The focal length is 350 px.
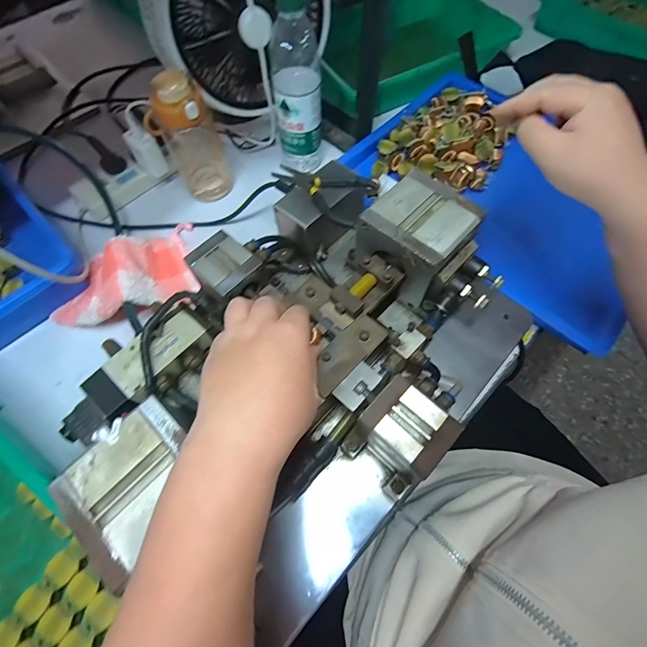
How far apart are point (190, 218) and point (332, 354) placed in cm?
41.6

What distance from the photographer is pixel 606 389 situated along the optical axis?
3.547ft

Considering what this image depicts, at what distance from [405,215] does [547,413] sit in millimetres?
993

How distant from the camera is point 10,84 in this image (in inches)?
25.72

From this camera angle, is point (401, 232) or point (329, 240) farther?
point (329, 240)

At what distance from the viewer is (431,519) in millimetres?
301

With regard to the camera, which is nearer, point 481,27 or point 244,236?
point 244,236

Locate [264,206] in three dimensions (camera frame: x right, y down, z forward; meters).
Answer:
(-0.090, -0.179, 0.534)

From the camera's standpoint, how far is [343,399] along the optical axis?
302 mm

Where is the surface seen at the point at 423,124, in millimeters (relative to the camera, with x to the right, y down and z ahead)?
(157, -311, 547)

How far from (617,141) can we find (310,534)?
58.3 cm

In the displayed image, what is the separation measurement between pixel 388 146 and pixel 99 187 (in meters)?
0.446

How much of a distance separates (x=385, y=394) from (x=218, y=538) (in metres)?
0.158

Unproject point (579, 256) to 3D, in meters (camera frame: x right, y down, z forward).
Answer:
(0.324, -0.085, 0.442)

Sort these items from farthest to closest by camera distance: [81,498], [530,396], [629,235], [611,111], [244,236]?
[530,396] → [244,236] → [629,235] → [611,111] → [81,498]

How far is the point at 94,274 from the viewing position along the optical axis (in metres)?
0.477

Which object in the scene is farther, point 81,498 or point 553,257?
point 553,257

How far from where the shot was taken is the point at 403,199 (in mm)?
354

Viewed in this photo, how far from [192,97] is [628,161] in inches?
17.88

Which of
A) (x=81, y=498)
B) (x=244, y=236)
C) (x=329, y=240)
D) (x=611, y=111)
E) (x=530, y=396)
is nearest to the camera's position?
(x=81, y=498)

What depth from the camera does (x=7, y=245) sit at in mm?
515

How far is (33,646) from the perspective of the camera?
0.289 meters

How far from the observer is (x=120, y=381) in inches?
13.37
